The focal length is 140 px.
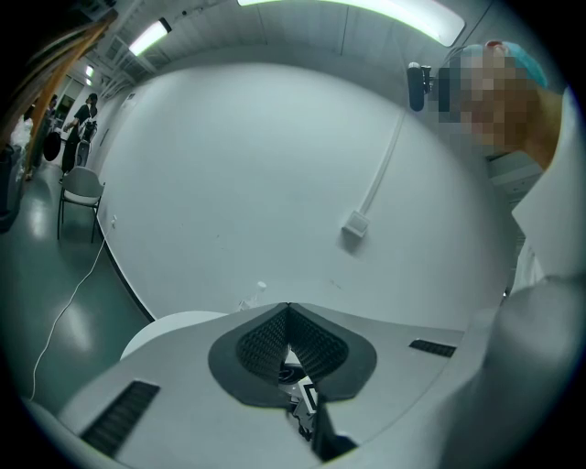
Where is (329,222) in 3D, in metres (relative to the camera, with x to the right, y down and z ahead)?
(0.156, -0.052, 0.574)

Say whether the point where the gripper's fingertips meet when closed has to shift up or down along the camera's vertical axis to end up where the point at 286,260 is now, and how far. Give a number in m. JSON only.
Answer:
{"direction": "down", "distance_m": 0.060}

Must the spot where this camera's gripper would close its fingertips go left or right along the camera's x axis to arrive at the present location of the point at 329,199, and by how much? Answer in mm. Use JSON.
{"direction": "right", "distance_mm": 150}

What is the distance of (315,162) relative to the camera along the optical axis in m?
0.58

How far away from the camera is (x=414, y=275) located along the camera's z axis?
1.753ft

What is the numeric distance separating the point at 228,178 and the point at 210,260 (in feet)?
1.38

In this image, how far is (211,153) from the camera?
2.065 ft

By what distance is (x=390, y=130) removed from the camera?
1.777ft

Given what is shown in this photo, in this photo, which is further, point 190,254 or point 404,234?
point 190,254

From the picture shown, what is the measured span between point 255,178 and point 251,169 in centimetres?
5.6

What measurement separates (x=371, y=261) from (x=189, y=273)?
918 millimetres

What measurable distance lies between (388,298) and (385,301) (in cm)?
2.2

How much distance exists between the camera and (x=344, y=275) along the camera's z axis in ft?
1.86

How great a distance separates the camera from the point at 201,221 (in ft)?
2.06

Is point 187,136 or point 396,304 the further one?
point 187,136

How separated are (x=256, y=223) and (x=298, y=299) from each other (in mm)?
386

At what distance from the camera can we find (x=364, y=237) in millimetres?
560

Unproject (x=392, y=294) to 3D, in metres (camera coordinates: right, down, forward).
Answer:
(0.477, 0.287, 0.545)

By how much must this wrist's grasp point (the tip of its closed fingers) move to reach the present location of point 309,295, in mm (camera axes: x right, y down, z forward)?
(70, 217, 469)

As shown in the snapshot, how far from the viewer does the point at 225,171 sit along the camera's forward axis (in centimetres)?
62.0

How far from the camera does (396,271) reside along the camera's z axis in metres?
0.54

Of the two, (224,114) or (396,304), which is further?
(224,114)

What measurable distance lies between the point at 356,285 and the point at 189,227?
87.4 centimetres

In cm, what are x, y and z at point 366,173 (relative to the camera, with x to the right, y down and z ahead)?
(34.0, -27.9, 55.8)

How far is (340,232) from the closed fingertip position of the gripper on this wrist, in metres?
0.50
